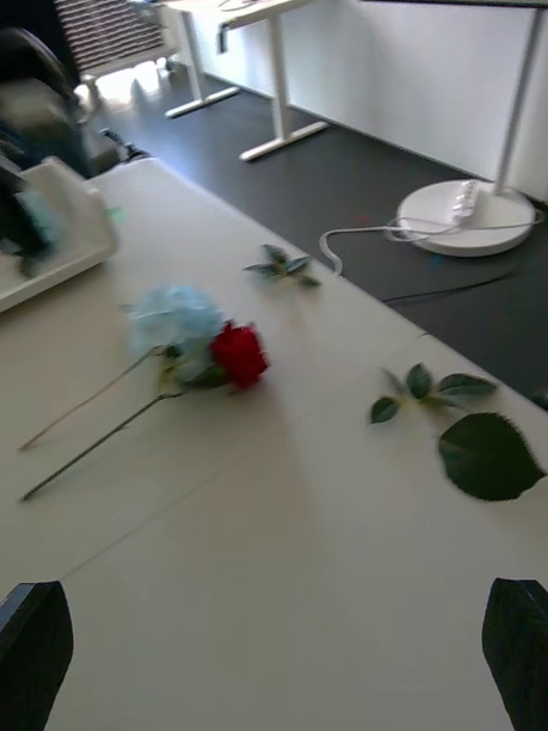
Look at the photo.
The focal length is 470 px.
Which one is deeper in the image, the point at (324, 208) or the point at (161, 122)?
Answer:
The point at (161, 122).
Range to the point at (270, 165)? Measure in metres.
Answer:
2.7 m.
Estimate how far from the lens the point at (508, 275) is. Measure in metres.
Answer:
1.8 m.
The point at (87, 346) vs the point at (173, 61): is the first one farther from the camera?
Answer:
No.
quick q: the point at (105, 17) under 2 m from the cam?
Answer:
No.
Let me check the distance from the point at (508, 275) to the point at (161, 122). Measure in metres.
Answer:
2.8 m.
